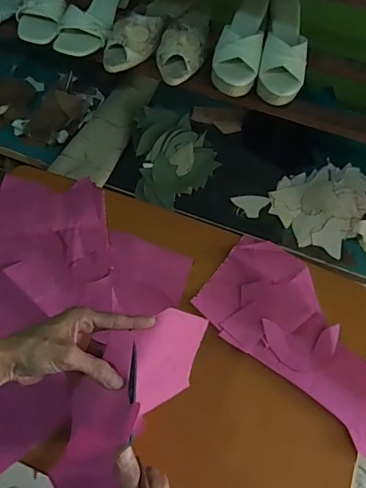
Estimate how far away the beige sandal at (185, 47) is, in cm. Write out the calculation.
Endpoints: (198, 9), (169, 85)
Actual size ≈ 15.5 cm
Size in pixels = √((198 − 169)² + (85 − 9)²) = 81 px
Focal length ≈ 440 px
Distance from the camera = focal length × actual size ÷ size in pixels = 440 × 15.5 ÷ 81 = 84.2 cm
